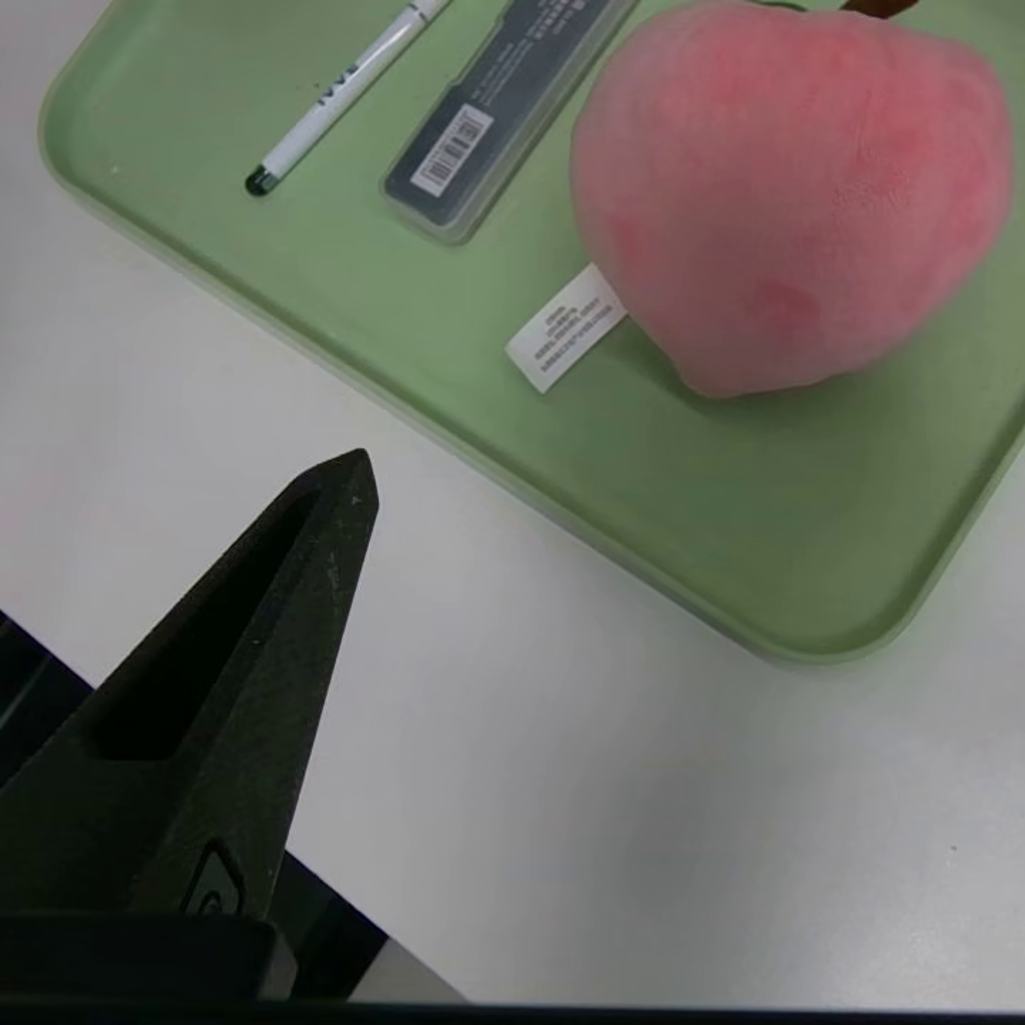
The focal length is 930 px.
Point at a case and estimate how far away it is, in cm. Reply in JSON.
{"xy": [501, 114], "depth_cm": 32.1}
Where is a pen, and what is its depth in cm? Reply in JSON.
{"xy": [340, 93], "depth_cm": 34.3}
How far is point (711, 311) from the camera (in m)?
0.256
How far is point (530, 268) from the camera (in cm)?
32.5
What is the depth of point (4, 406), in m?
0.351
